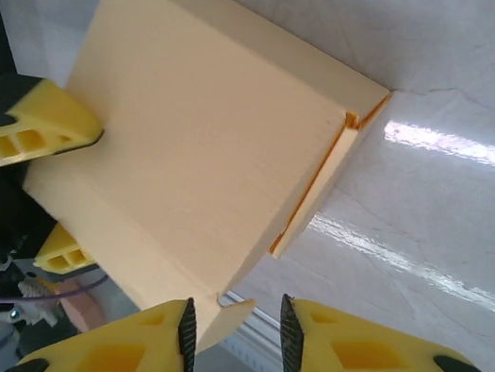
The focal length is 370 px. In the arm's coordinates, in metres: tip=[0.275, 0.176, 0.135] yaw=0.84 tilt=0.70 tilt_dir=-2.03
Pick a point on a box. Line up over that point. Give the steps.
Box: pixel (232, 121)
Where the gripper would land: (406, 125)
Gap right in the image ≈ -0.058 m
Gap up in the image ≈ 0.008 m
Image right, in the arm's axes = (cos(yaw), sin(yaw)) = (cos(0.84), sin(0.84)) = (0.667, 0.745)
Image up, in the arm's axes = (-sin(yaw), cos(yaw)) = (-0.745, 0.667)
Move = gap right × image right + gap up × image up = -0.058 × (0.667, 0.745) + 0.008 × (-0.745, 0.667) = (-0.045, -0.038) m
New position = tip + move = (0.275, 0.176) + (-0.045, -0.038) = (0.230, 0.138) m
Length of the move = √((-0.045)² + (-0.038)²) = 0.059 m
Already lined up (within 0.02 m)? 0.059 ≥ 0.02, so no
